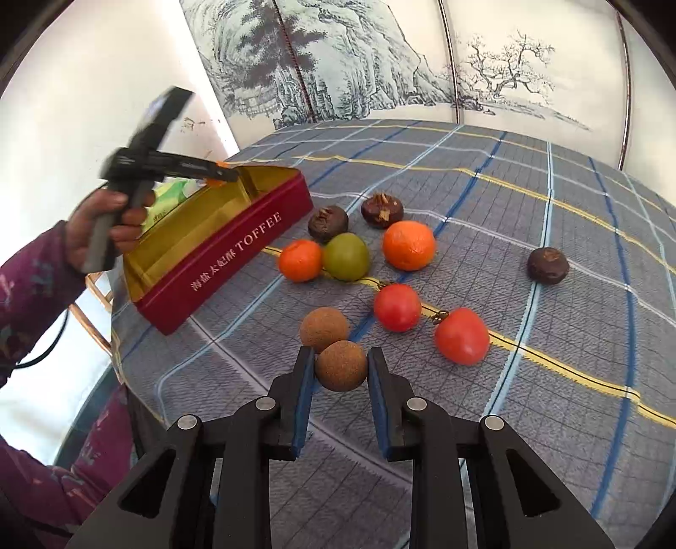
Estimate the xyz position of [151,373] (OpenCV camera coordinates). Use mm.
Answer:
(-180, 83, 191)

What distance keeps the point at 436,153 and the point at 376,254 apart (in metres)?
0.261

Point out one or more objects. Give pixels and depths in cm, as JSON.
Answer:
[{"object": "brown round fruit", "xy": [341, 365], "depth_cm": 10.6}, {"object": "plaid tablecloth", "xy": [527, 380], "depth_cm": 12.4}, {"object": "tin", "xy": [220, 249], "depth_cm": 23.4}, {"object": "cloth", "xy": [507, 210], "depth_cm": 23.2}]

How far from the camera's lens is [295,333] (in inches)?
7.46

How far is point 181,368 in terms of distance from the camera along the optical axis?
0.616 feet

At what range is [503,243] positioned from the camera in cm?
20.3

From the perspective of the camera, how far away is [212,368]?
7.17 inches

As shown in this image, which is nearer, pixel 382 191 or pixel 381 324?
pixel 381 324

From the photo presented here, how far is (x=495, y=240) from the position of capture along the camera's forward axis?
0.208 m

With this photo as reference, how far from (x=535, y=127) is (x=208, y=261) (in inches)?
29.94

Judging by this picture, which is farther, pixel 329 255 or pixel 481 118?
pixel 481 118

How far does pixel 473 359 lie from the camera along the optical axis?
13.1cm

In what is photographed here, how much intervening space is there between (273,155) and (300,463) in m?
0.582

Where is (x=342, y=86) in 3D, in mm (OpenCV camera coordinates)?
(12, -634, 645)

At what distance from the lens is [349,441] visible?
130 millimetres

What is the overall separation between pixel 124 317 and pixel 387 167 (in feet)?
1.416

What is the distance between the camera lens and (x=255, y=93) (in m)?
0.782

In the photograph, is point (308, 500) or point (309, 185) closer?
point (308, 500)
